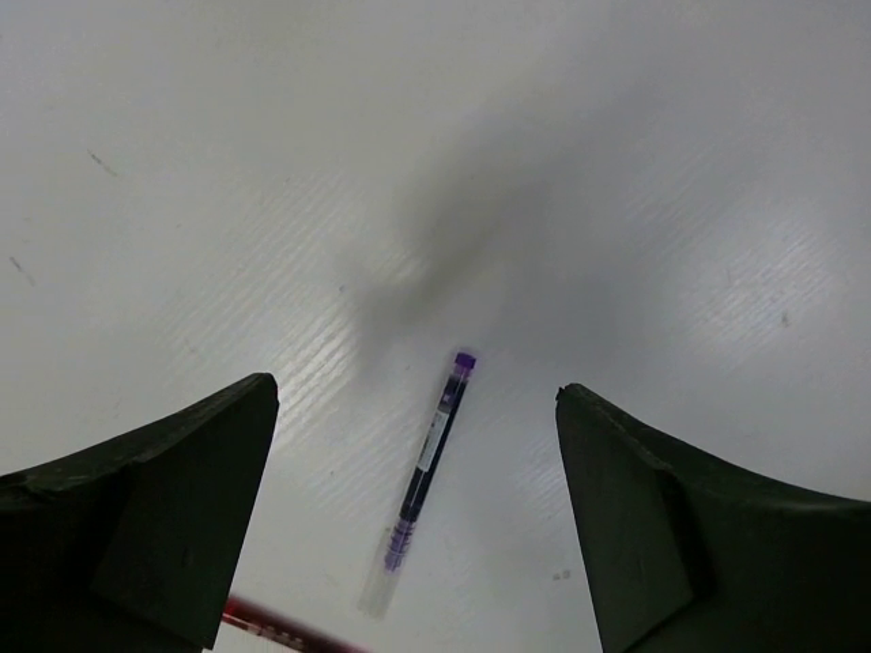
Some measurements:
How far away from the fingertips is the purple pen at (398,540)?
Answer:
0.141 meters
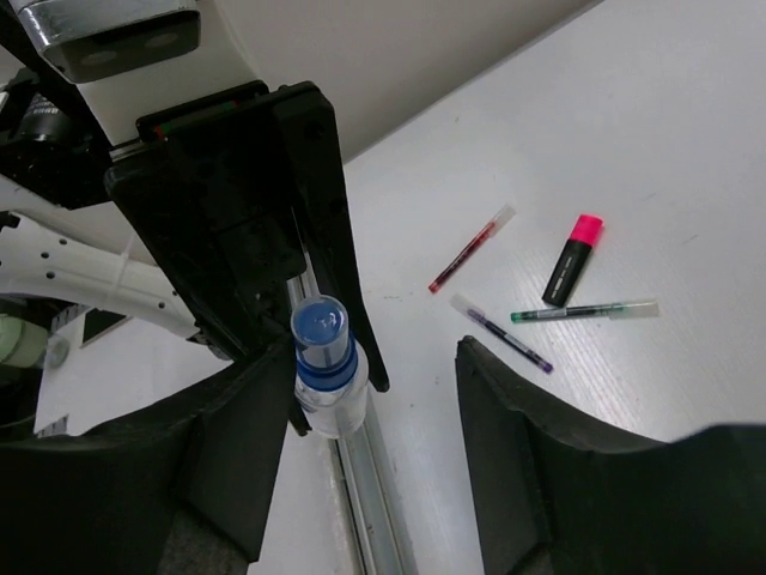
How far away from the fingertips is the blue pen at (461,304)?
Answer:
0.411 meters
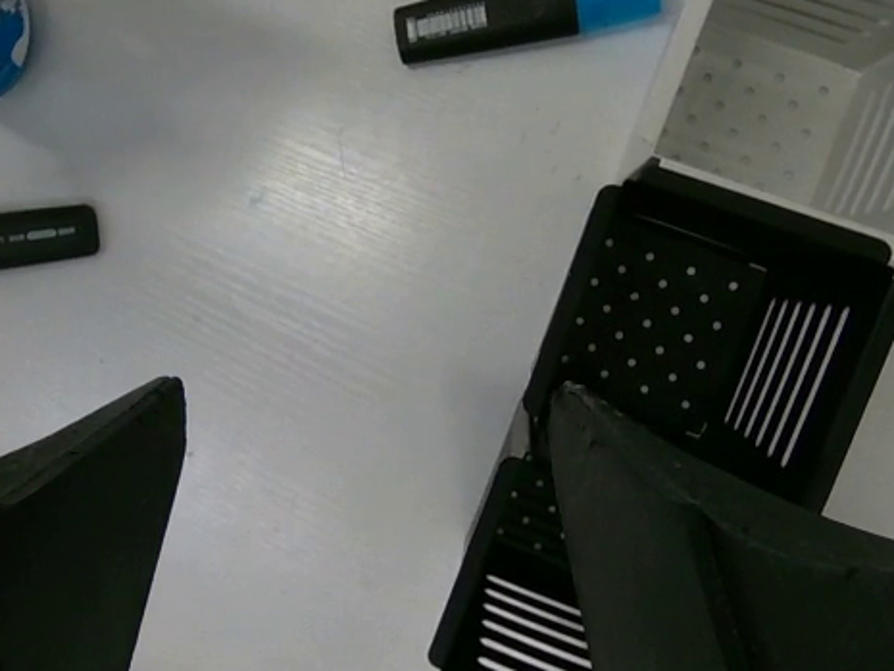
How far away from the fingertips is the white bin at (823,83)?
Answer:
0.247 meters
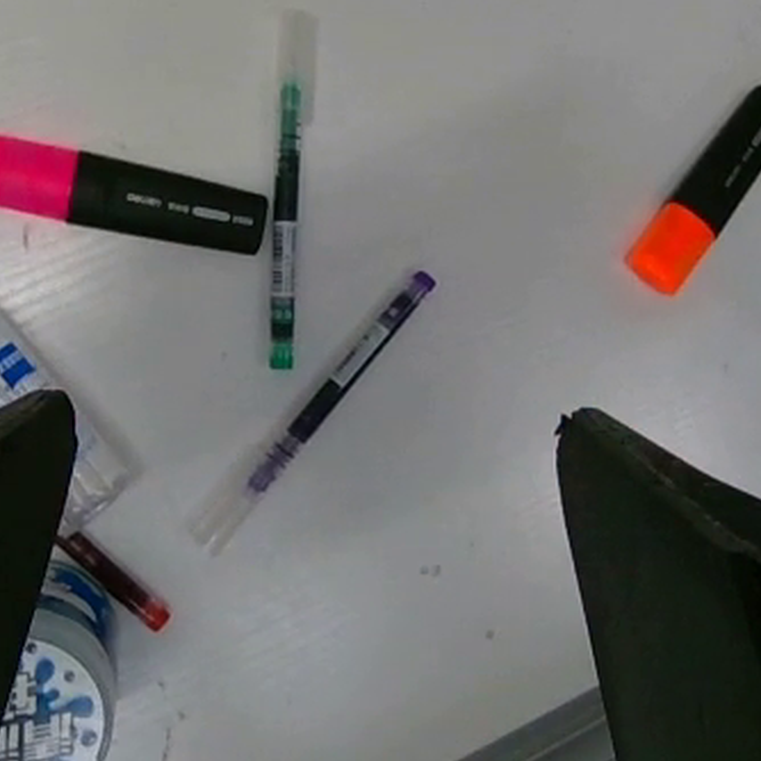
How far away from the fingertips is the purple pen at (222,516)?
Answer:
0.220 meters
